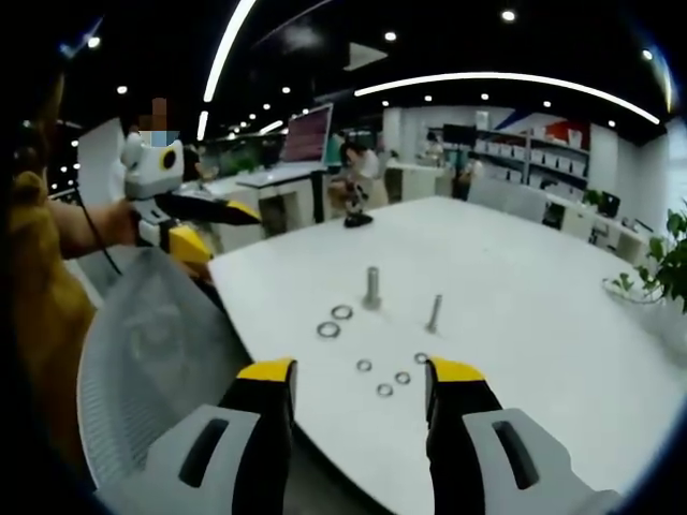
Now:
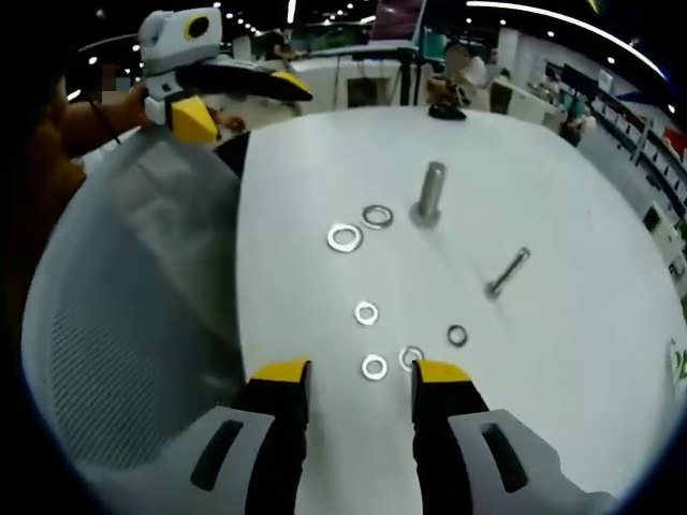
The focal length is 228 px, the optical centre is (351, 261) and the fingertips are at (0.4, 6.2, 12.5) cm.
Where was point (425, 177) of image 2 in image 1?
[368, 280]
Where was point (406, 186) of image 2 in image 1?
[351, 286]
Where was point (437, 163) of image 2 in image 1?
[372, 267]
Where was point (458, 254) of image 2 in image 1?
[401, 317]
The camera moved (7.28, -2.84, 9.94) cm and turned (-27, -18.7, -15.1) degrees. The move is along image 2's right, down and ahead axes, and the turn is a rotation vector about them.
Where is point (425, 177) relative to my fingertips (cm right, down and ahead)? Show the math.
Same point in image 1: (368, 280)
Lens distortion: too large to triangulate
Depth by eye: about 19.1 cm
Right of the camera: about 6.8 cm
Down from the camera: about -7.7 cm
Offset = (right, down, depth) - fingertips = (6.8, -7.7, 19.1) - (0.4, 6.2, 12.5) = (6.4, -13.9, 6.6) cm
Would closing now pinch that exact spot? no
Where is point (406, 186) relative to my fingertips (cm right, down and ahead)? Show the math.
Same point in image 1: (351, 286)
Lens distortion: too large to triangulate
Depth by eye: about 26.7 cm
Right of the camera: about 6.8 cm
Down from the camera: about -9.4 cm
Offset = (right, down, depth) - fingertips = (6.8, -9.4, 26.7) - (0.4, 6.2, 12.5) = (6.4, -15.6, 14.2) cm
Would closing now pinch that exact spot? no
